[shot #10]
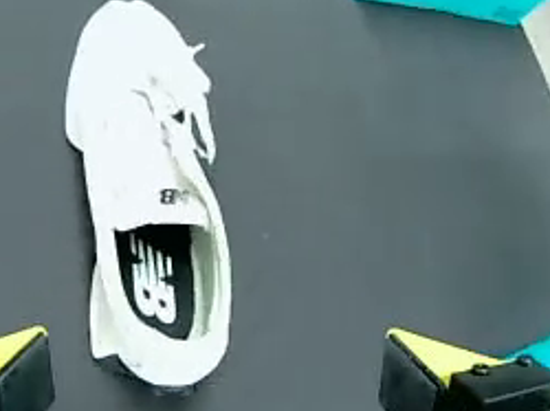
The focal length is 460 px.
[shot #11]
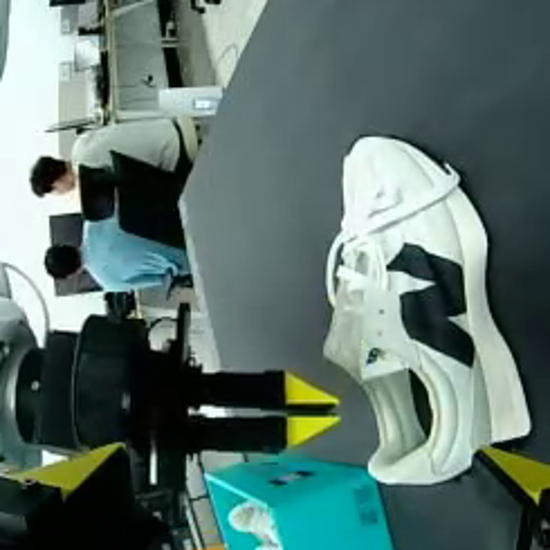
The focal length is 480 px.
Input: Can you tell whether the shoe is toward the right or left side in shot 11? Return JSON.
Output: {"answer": "right"}
